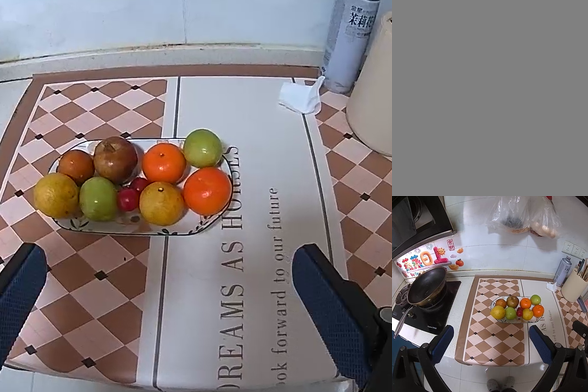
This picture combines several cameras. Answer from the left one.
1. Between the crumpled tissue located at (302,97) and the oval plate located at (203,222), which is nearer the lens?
the oval plate
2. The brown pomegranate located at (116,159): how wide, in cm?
6.4 centimeters
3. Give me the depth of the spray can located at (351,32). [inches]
17.9 inches
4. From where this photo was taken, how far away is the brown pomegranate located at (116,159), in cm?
44.2 centimeters
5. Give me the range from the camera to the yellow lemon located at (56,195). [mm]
399 millimeters
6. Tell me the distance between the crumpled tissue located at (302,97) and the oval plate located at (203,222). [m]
0.306 meters
